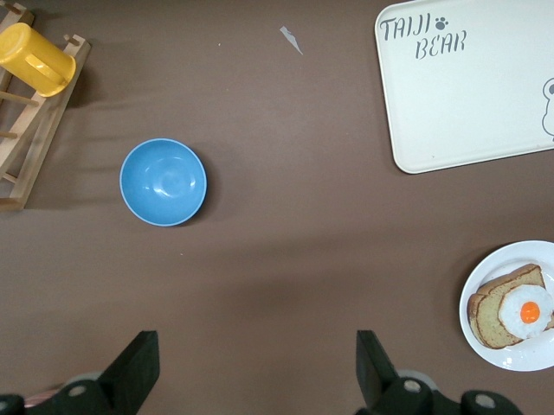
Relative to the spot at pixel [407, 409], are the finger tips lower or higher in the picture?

The finger tips are higher in the picture.

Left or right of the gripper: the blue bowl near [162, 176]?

Compared with the jaws, the blue bowl near [162, 176] is off to the left.

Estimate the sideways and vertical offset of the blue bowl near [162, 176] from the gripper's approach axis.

The alignment correction needed for the blue bowl near [162, 176] in the gripper frame is 18.3 cm to the left and 8.5 cm up.

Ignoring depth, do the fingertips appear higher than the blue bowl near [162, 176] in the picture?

No.

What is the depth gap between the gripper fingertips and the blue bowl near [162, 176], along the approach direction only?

The remaining forward travel before the fingers are even with the blue bowl near [162, 176] is 39.5 cm.

